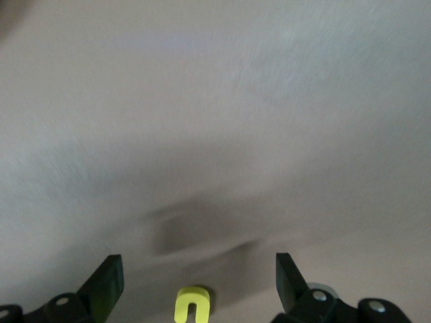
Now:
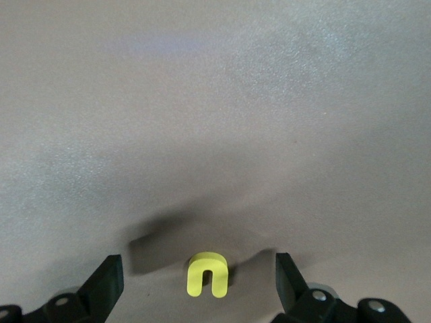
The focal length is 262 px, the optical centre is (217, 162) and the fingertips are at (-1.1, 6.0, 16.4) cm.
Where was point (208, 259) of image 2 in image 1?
[193, 294]
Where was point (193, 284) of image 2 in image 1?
[180, 313]
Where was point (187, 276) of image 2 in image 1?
[175, 305]
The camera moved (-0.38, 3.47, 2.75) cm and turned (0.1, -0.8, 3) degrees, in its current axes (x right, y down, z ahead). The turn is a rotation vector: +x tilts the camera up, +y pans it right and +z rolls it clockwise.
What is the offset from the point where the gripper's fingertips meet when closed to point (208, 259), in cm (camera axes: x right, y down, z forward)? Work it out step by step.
Same point in image 1: (193, 294)
Lens distortion: small
Without the rotation = (193, 294) rotated by (-0.1, 0.8, -3) degrees = (204, 295)
Shift in y = 295 - 259 = 36 px
Pixels from centre = 295 - 162 = 133 px
Depth = (focal length · move down - pixels from centre · move ahead) / shift = (262 · 3.47 - 133 · 2.75) / 36 = (909.14 - 365.75) / 36 = 543.39 / 36 = 15.1 cm
Right of the camera = (x - centre x) · depth / focal length = (208 - 217) · 15.1 / 262 = -0.5 cm
Down from the camera = (y - centre y) · depth / focal length = (259 - 162) · 15.1 / 262 = 5.6 cm
Offset = (right, down, depth) - fingertips = (-0.5, 5.6, 15.1) - (-1.1, 6.0, 16.4) = (0.6, -0.4, -1.3) cm
Would the fingertips close on that exact spot? yes
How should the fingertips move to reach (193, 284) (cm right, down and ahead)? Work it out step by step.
Same point in image 1: (180, 313)
Lens distortion: small
Without the rotation = (180, 313) rotated by (-0.1, 0.8, -3) degrees = (192, 315)
Shift in y = 315 - 284 = 31 px
Pixels from centre = 315 - 162 = 153 px
Depth = (focal length · move down - pixels from centre · move ahead) / shift = (262 · 3.47 - 153 · 2.75) / 31 = (909.14 - 420.75) / 31 = 488.39 / 31 = 15.8 cm
Right of the camera = (x - centre x) · depth / focal length = (193 - 217) · 15.8 / 262 = -1.4 cm
Down from the camera = (y - centre y) · depth / focal length = (284 - 162) · 15.8 / 262 = 7.4 cm
Offset = (right, down, depth) - fingertips = (-1.4, 7.4, 15.8) - (-1.1, 6.0, 16.4) = (-0.3, 1.4, -0.6) cm
Would the fingertips close on that exact spot? maybe
